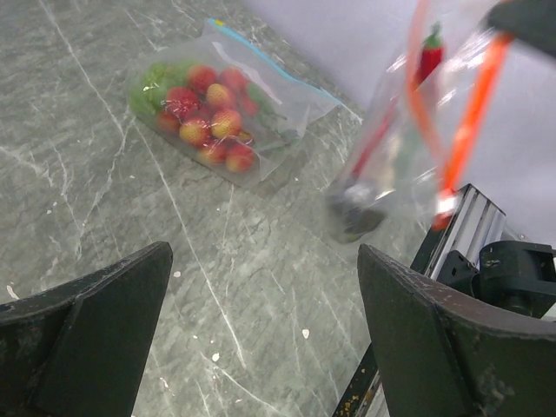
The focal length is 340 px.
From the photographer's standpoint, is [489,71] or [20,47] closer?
[489,71]

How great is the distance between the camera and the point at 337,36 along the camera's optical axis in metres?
0.657

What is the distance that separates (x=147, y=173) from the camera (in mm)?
411

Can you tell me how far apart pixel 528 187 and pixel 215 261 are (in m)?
0.582

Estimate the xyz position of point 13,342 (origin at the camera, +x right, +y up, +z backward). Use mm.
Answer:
(-49, -25, -63)

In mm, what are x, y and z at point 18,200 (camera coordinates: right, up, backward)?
(-262, 11, -341)

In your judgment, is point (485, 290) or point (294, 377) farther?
point (485, 290)

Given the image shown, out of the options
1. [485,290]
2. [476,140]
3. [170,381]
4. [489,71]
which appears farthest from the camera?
[476,140]

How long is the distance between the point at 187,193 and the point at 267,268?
0.442ft

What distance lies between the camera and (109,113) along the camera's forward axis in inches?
17.02

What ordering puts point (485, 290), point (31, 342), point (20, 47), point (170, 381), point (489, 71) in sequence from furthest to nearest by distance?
1. point (20, 47)
2. point (485, 290)
3. point (170, 381)
4. point (489, 71)
5. point (31, 342)

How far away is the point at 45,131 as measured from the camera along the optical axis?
0.387 meters

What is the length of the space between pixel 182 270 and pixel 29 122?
0.246 meters

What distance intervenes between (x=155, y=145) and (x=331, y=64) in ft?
1.417

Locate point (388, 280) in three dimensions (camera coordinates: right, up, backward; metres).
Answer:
(0.035, -0.022, -0.107)

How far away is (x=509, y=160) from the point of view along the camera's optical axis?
0.603 m

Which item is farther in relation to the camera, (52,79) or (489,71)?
(52,79)

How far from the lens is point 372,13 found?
59.8cm

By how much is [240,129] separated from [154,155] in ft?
0.378

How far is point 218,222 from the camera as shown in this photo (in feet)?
1.364

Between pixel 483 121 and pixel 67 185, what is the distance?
644 millimetres

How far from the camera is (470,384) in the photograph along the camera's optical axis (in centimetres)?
6.7

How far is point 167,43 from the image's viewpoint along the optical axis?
538mm
